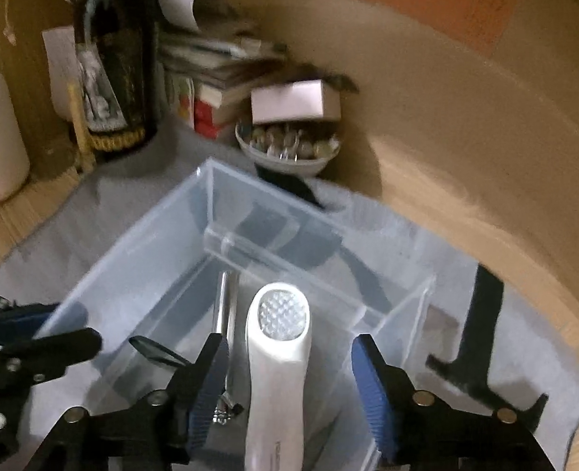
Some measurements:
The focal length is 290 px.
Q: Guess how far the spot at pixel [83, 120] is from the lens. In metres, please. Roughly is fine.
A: 0.27
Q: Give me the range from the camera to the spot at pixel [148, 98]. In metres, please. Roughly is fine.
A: 0.24
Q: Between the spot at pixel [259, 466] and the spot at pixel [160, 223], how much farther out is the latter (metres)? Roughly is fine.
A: 0.04
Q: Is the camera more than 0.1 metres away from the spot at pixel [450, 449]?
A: Nope.
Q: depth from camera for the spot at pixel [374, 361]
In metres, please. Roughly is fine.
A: 0.09
